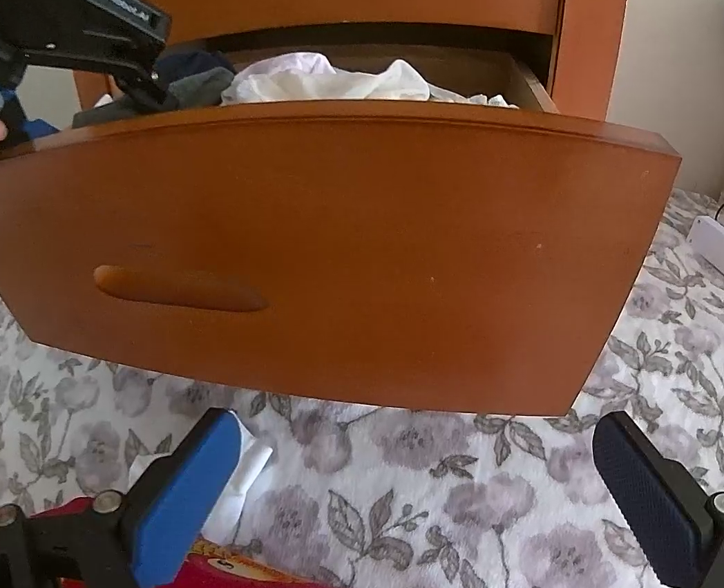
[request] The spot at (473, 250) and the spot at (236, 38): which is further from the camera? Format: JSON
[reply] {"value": "spot at (236, 38)"}
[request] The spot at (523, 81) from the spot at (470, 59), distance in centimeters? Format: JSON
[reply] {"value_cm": 10.3}
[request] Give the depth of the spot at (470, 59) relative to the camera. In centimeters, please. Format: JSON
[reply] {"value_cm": 35.4}
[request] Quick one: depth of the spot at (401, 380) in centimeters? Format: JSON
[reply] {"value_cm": 19.4}
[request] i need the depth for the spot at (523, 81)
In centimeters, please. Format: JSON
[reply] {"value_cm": 27.7}
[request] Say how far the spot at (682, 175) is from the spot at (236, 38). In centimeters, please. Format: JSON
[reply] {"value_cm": 76.1}
